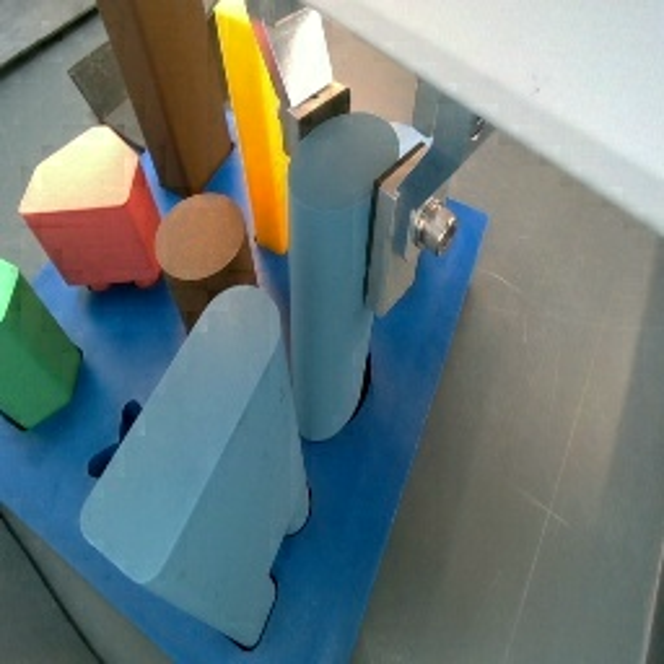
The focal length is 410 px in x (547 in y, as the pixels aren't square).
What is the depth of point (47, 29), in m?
0.447
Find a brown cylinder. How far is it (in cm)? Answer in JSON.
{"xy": [203, 250], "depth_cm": 17.5}
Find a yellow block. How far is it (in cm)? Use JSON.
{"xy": [255, 99], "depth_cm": 17.9}
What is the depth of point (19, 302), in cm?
17.2
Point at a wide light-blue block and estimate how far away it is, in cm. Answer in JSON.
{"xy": [198, 507], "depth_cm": 7.9}
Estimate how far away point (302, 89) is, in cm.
13.4
